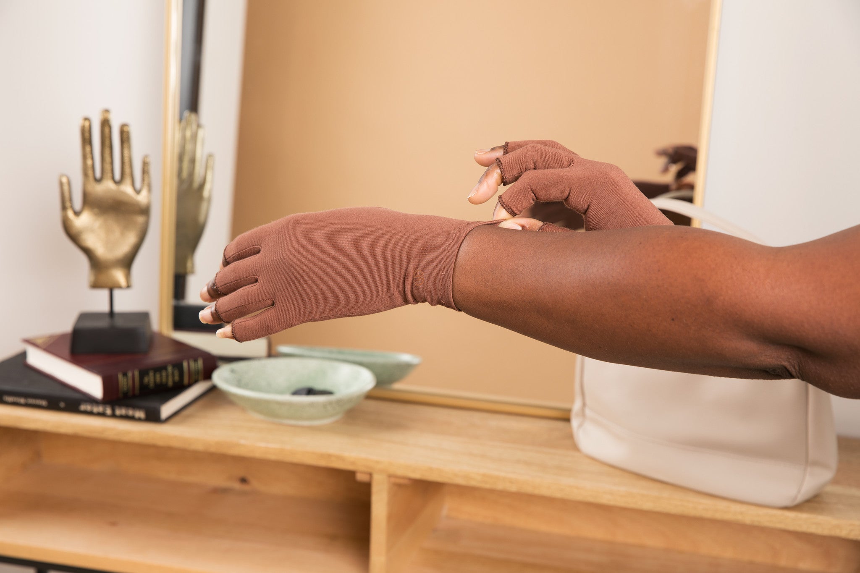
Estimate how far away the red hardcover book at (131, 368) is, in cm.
103.2
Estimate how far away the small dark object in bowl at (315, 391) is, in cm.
102.1
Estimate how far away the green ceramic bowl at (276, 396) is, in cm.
106.2
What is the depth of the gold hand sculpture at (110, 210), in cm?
114.1
